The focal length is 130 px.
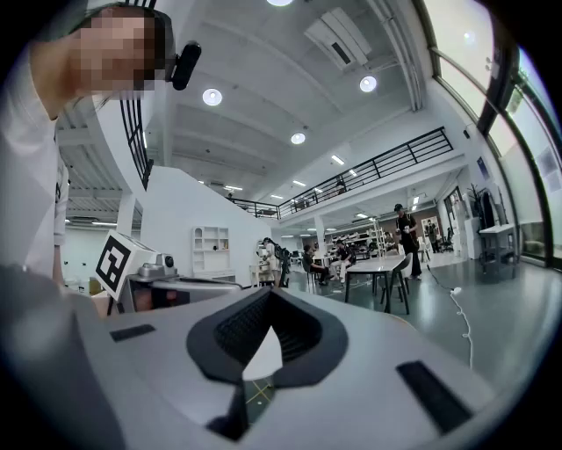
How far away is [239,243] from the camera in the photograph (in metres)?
3.513

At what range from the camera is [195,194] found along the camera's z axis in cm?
288.3

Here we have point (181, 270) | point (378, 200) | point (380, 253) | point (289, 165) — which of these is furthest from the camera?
point (289, 165)

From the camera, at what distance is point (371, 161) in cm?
331.2

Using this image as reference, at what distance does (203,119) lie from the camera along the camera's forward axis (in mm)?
3223

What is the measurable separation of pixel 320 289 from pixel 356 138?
196.32 inches

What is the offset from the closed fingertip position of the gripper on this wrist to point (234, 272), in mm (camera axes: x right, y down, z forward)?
(-953, 1100, 2833)

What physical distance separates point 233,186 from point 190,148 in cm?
308.7

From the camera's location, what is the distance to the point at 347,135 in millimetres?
3719

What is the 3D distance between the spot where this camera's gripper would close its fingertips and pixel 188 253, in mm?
3113

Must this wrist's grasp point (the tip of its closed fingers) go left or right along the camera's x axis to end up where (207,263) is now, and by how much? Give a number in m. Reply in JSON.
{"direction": "left", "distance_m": 1.552}

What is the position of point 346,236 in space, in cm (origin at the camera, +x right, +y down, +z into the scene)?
(234.1, 45.6, 405.8)

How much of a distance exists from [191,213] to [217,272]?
58.04 inches

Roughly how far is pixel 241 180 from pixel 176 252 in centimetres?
512.4

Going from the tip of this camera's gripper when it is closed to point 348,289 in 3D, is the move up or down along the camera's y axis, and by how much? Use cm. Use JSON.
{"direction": "down", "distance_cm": 81.5}

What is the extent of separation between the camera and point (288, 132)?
4.234 m

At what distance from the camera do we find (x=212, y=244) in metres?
2.984

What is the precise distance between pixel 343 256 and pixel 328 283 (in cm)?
87.0

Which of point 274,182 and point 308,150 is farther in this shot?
point 274,182

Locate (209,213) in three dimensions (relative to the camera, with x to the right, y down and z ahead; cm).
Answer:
(-163.5, -24.7, 306.4)

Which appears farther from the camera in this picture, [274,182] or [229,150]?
[274,182]

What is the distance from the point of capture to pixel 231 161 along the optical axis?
17.044 feet

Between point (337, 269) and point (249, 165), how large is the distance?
17.557 feet

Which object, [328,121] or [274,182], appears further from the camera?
[274,182]

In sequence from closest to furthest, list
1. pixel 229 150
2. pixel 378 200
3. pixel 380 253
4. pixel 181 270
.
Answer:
pixel 181 270
pixel 380 253
pixel 378 200
pixel 229 150

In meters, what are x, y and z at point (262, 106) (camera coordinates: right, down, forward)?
(-0.410, -3.536, 3.242)

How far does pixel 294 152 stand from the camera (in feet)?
17.521
